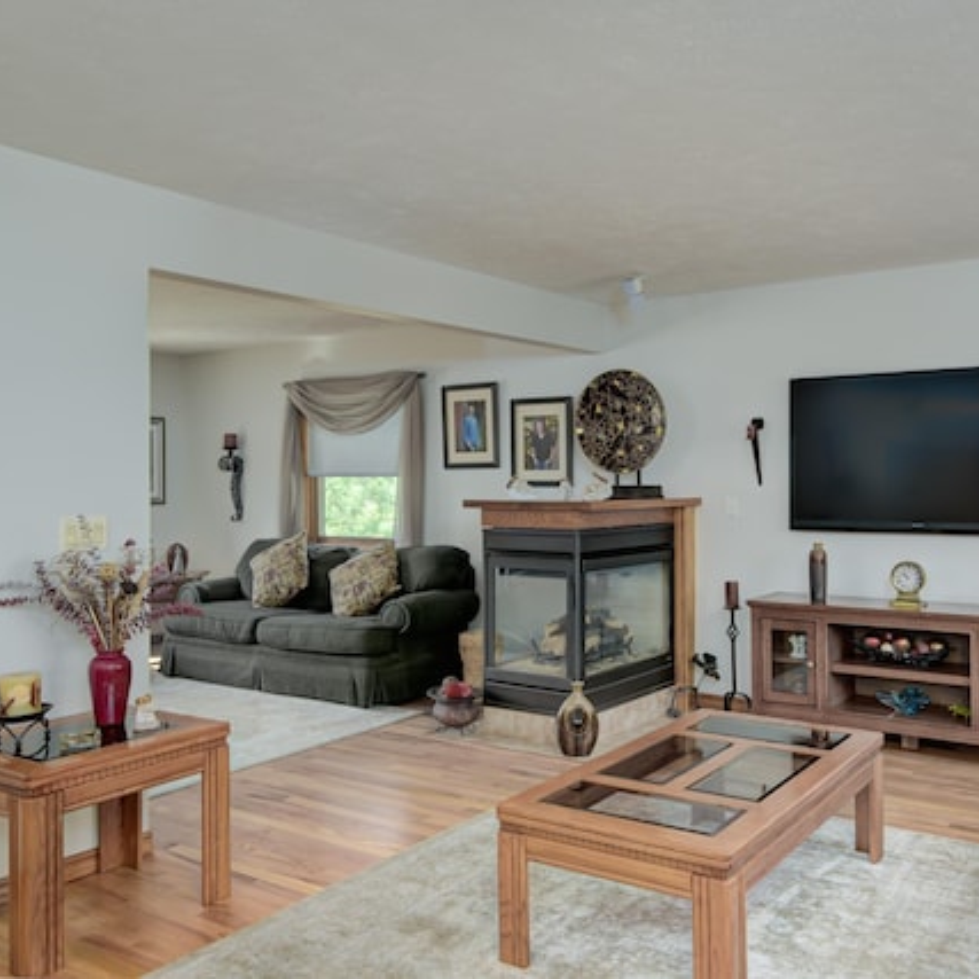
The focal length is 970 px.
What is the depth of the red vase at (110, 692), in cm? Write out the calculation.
Endpoints: (110, 650), (110, 744)
Physical size: about 29.5 cm
Size in the image = 744 - 650 = 94 px
Depth = focal length * physical size / size in the image = 970 * 29.5 / 94 = 304.4 cm
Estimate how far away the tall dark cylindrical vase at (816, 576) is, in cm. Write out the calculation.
Endpoints: (818, 541), (818, 604)
Physical size: about 32.7 cm
Size in the image = 604 - 541 = 63 px
Depth = focal length * physical size / size in the image = 970 * 32.7 / 63 = 503.5 cm
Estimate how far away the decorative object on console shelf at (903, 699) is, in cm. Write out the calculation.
Endpoints: (882, 705), (929, 696)
Physical size: about 23.3 cm
Size in the image = sqrt((929 - 882)^2 + (705 - 696)^2) = 48 px
Depth = focal length * physical size / size in the image = 970 * 23.3 / 48 = 470.9 cm
